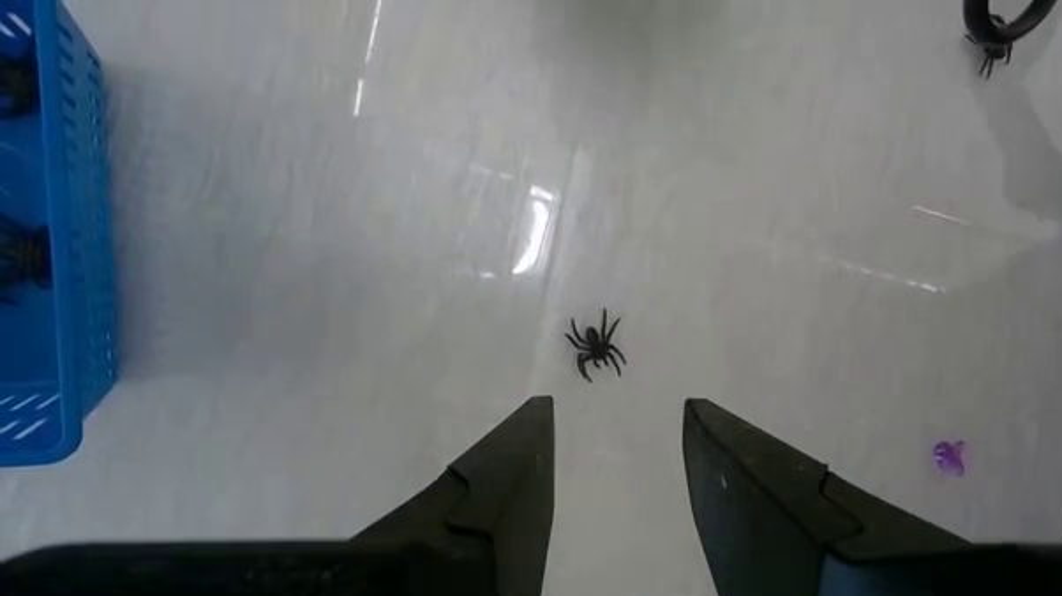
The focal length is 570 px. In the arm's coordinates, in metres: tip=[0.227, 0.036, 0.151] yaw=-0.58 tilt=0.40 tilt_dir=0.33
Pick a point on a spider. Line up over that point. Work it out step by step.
Spider: at (597, 344)
Spot straight below the gripper: (507, 352)
Offset right in the picture ≈ 0.043 m
Offset up in the picture ≈ 0.003 m
Picture right, in the arm's axes = (cos(yaw), sin(yaw)) = (cos(-0.58), sin(-0.58)) = (0.836, -0.548)
Picture up, in the arm's axes = (-sin(yaw), cos(yaw)) = (0.548, 0.836)
Move = offset right × picture right + offset up × picture up = 0.043 × (0.836, -0.548) + 0.003 × (0.548, 0.836) = (0.038, -0.021) m
Target = tip + move = (0.227, 0.036) + (0.038, -0.021) = (0.265, 0.015) m
Length of the move = √(0.038² + (-0.021)²) = 0.043 m
Lined up before the move (within 0.02 m)? 0.043 ≥ 0.02, so no
